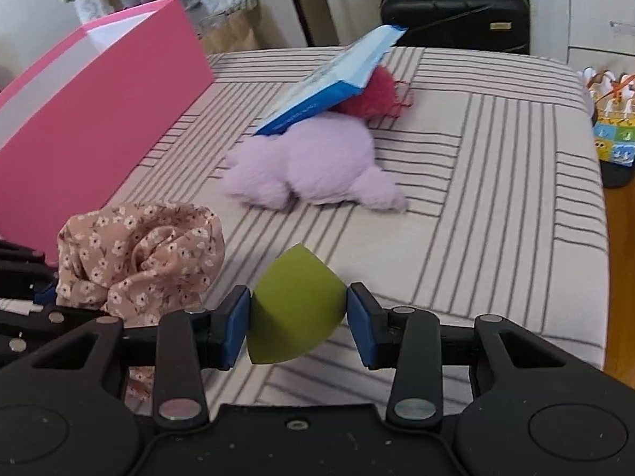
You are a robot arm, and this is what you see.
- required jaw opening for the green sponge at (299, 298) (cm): 4.4
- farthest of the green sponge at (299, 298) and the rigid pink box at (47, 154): rigid pink box
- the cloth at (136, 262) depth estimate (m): 0.161
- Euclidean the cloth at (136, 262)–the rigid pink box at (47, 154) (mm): 181
